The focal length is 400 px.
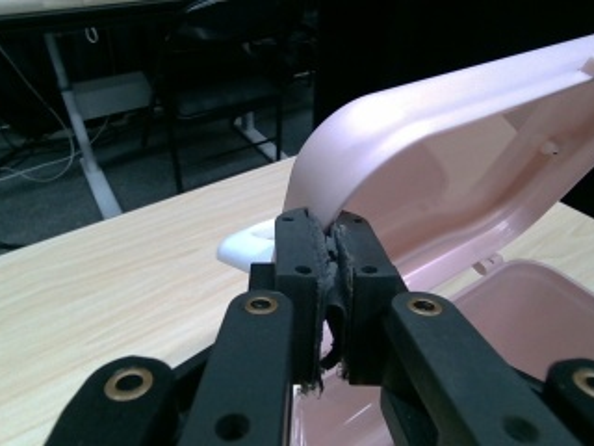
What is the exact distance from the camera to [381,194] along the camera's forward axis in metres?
0.197

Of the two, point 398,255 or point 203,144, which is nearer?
point 398,255

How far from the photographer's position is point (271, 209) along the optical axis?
53.6 cm

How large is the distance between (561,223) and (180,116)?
1091mm

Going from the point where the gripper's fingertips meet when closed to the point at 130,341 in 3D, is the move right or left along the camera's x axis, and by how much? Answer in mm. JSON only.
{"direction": "left", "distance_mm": 162}

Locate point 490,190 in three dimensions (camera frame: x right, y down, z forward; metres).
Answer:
(0.123, -0.021, 0.259)

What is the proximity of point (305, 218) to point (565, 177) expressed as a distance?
0.217 m

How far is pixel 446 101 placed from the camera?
0.115 metres

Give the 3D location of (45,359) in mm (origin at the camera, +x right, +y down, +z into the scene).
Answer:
(-226, 123, 352)

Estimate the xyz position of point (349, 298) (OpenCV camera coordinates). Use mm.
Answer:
(10, 15, 81)

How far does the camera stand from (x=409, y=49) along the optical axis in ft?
4.120

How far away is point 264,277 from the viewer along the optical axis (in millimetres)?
92

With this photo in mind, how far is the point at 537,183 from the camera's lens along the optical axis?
10.22 inches

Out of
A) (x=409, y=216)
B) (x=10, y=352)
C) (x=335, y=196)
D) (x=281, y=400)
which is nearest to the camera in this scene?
(x=281, y=400)

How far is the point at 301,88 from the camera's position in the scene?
2548 mm

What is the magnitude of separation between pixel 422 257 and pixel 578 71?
0.451 feet

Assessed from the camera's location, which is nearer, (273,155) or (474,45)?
(474,45)

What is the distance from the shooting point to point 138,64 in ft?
6.052

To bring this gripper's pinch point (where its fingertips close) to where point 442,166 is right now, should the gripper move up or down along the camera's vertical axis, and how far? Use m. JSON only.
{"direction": "up", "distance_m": 0.031}

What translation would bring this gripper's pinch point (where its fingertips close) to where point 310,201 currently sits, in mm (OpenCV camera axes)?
(-2, -9, 11)

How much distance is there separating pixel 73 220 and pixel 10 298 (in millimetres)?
1202

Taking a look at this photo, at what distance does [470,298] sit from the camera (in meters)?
0.275

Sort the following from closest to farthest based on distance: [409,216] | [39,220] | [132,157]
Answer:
[409,216]
[39,220]
[132,157]

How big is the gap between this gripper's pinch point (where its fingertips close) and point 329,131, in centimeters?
3.0

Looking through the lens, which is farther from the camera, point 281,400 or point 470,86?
point 470,86

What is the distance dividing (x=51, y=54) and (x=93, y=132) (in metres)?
0.469

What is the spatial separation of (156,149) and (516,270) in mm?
1847
